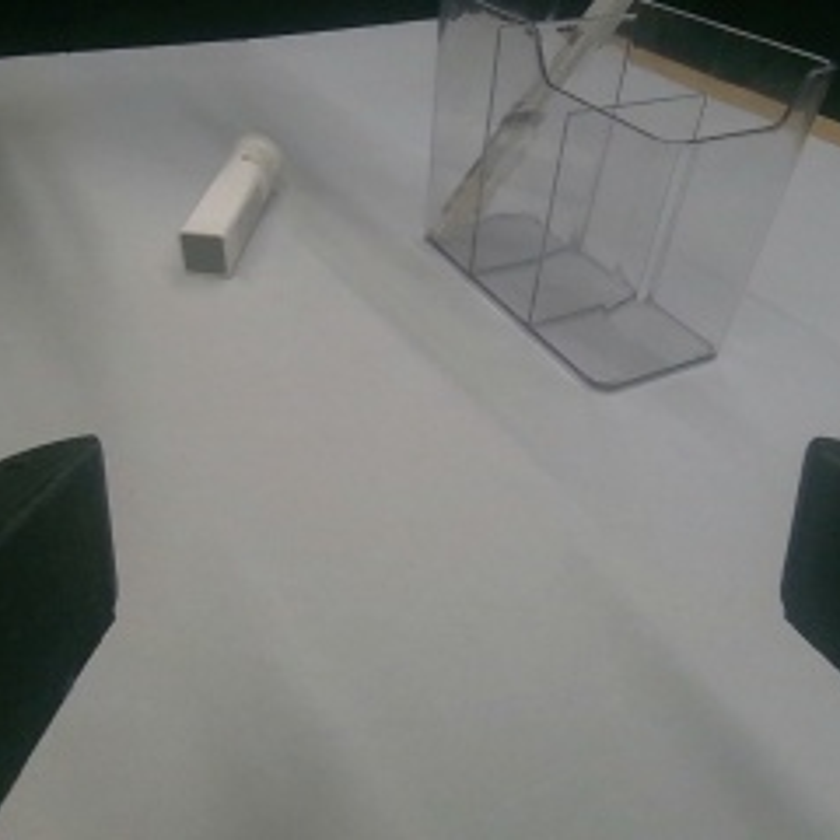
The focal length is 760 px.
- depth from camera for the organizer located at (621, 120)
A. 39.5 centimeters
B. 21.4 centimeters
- B
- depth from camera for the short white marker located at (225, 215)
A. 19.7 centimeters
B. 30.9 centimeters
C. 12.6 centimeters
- B
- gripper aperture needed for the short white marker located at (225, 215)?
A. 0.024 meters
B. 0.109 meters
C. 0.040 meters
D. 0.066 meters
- A
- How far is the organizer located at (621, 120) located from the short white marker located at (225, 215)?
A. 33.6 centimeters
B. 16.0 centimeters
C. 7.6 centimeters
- B
